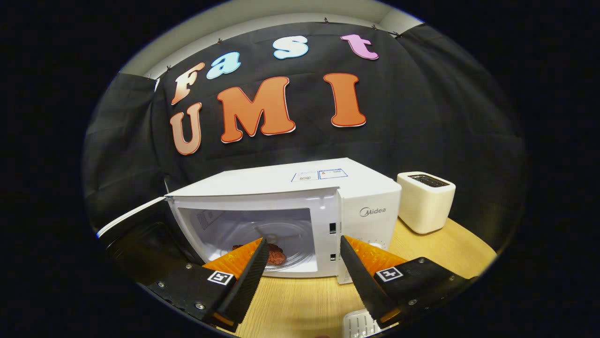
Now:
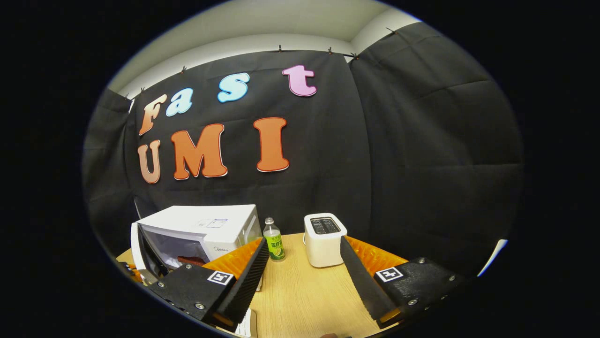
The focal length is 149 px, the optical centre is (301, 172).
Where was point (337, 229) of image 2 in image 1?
[445, 183]
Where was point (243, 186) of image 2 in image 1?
[312, 145]
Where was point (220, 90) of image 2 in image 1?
[275, 49]
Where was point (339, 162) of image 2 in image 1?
[411, 125]
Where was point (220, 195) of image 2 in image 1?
[285, 156]
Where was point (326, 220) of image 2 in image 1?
[423, 178]
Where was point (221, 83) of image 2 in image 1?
[275, 44]
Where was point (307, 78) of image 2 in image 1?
[366, 45]
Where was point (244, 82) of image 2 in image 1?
[303, 43]
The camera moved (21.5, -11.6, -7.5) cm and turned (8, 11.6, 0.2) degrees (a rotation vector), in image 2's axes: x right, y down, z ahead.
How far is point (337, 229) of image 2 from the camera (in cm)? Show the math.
In image 1: (445, 183)
Lens distortion: too large to triangulate
Depth by eye ≈ 39.5 cm
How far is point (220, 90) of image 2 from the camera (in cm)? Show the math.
In image 1: (275, 49)
Lens distortion: too large to triangulate
Depth by eye ≈ 62.8 cm
